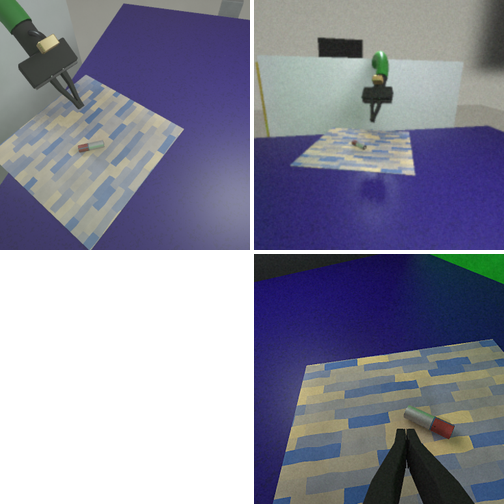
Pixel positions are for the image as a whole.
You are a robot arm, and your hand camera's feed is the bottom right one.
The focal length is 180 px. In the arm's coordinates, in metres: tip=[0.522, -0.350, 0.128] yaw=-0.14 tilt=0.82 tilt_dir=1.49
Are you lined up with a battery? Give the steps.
Battery: at (428, 421)
Where the gripper would land if lowered vertically: (405, 470)
Error right in the picture ≈ 0.034 m
Error up in the picture ≈ 0.058 m
Picture right, in the arm's axes = (cos(yaw), sin(yaw)) = (cos(-0.14), sin(-0.14)) = (0.990, -0.140)
Picture up, in the arm's axes = (-sin(yaw), cos(yaw)) = (0.140, 0.990)
Move = error right × picture right + error up × picture up = 0.034 × (0.990, -0.140) + 0.058 × (0.140, 0.990) = (0.042, 0.053) m
New position = tip + move = (0.522, -0.350) + (0.042, 0.053) = (0.564, -0.297) m
Distance to move = √(0.042² + 0.053²) = 0.068 m
Lined up (within 0.02 m)? 0.068 ≥ 0.02, so no
